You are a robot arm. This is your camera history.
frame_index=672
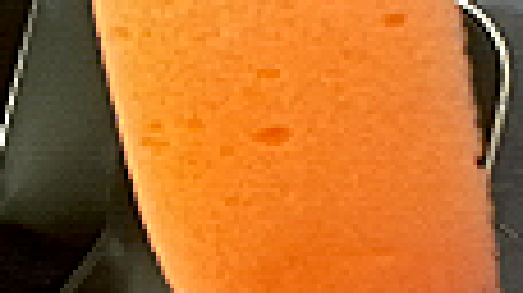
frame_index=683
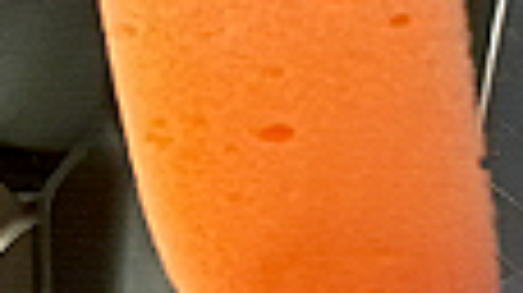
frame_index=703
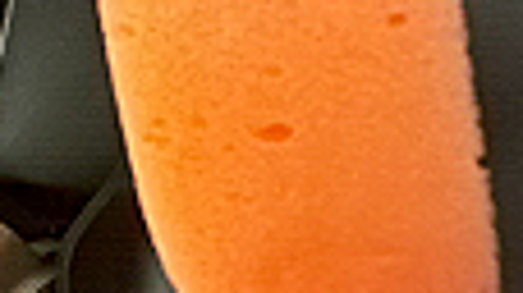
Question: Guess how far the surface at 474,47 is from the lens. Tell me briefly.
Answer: Depth: 18.8 centimeters.

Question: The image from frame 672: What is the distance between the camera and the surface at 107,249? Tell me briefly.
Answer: Approximately 28.3 centimeters.

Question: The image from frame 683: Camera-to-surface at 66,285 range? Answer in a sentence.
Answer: The surface at 66,285 sits about 25.3 centimeters away.

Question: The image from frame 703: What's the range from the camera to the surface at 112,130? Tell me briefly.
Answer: About 29.4 centimeters from the camera.

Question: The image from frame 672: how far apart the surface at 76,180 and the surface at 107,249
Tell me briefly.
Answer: Around 9.6 centimeters, point to point.

